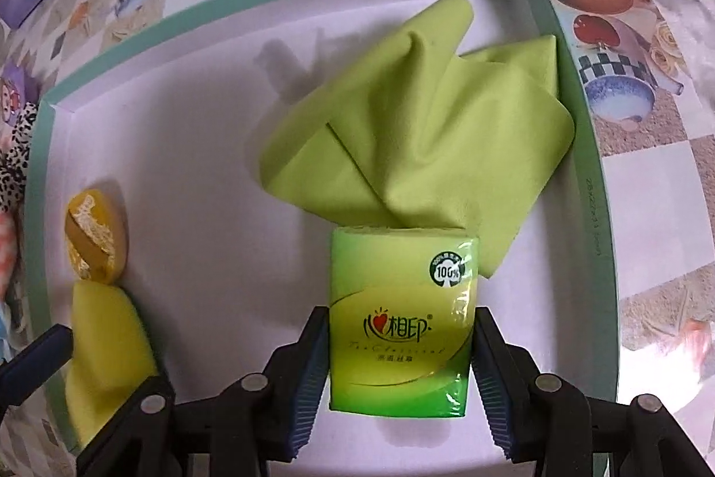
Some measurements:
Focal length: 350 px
Suppose a gust pushed the sponge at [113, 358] leftward in the camera's view. Would that bring it nearer to the green tissue pack side to side? no
In the camera image, which one lacks the other on its left side: the sponge or the green tissue pack? the sponge
